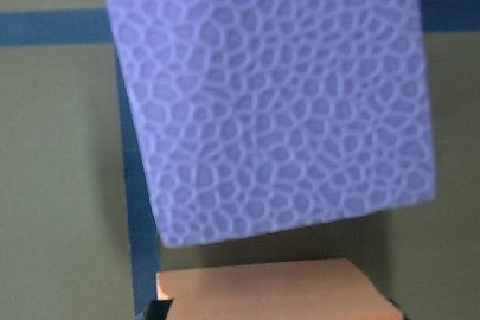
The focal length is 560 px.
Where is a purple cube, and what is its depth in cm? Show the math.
Pixel: (273, 76)
Edges: (129, 104), (422, 48)
Span in pixels = sqrt((422 - 129)^2 + (104 - 48)^2) = 298 px
Real span ≈ 5.8 cm
Depth = focal length * real span / span in pixels = 560 * 5.8 / 298 = 10.9 cm
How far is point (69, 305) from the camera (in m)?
0.190
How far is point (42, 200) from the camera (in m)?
0.180
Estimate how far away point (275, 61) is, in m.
0.108
